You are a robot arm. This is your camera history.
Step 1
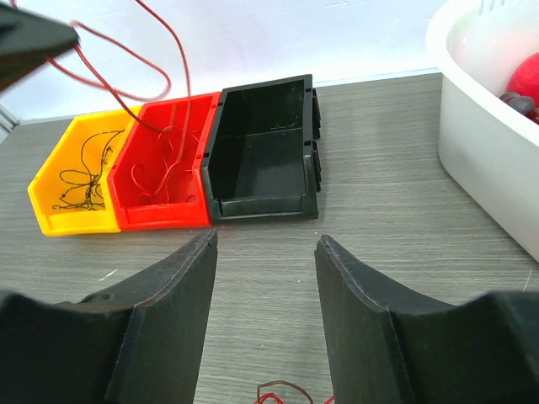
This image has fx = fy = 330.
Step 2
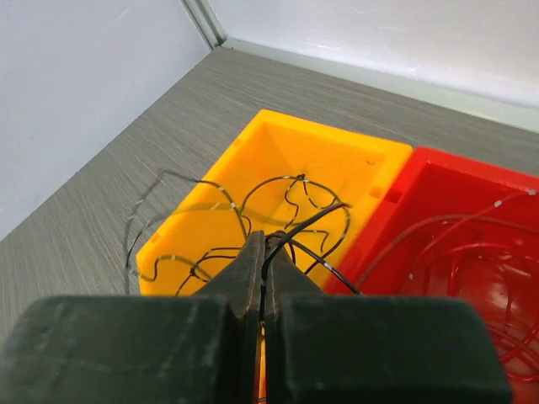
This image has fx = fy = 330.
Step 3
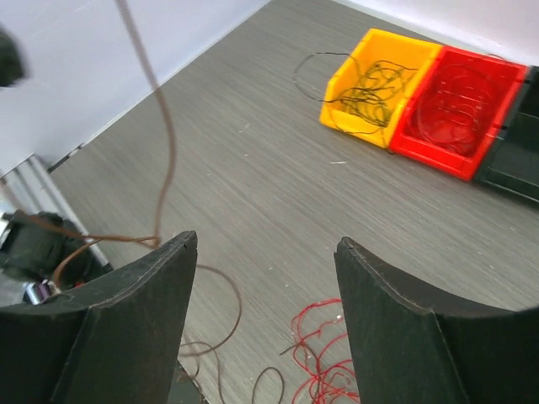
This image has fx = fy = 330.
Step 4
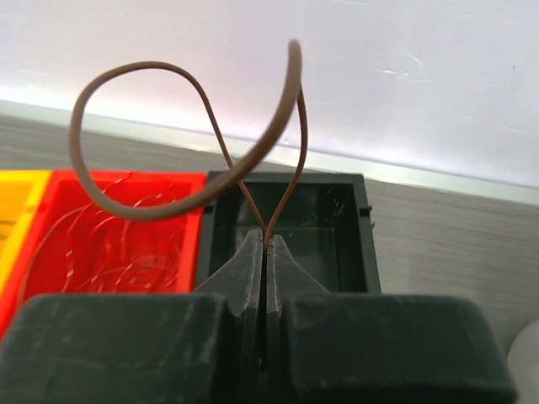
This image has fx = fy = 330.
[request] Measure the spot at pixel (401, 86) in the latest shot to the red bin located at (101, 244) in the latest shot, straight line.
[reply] 296 mm
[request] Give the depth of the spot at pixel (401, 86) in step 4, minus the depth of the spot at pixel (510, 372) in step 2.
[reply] 123 mm
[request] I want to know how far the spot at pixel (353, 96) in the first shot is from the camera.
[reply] 482 mm
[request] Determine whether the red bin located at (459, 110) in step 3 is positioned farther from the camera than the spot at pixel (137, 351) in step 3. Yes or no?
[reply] yes
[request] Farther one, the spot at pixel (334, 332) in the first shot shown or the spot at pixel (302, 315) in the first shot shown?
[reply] the spot at pixel (302, 315) in the first shot shown
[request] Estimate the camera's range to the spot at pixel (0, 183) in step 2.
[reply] 484 mm
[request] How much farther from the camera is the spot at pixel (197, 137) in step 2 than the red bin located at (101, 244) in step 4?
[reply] 117 mm
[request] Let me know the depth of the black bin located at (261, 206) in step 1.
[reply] 351 mm
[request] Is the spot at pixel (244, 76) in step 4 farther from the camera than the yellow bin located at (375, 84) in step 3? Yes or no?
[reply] no
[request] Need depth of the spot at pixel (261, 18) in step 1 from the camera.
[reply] 480 mm
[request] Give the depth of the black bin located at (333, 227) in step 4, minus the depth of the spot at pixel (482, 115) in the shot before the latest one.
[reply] -196 mm
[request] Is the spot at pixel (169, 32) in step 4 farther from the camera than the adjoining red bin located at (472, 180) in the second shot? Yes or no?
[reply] yes
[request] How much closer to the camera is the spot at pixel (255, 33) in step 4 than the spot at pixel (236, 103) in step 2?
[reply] 138 mm
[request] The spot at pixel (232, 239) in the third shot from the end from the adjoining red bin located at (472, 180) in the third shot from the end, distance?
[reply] 162 mm
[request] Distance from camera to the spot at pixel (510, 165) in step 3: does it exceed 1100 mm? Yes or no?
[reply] no
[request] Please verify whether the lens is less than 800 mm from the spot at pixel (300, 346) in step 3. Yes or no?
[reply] yes
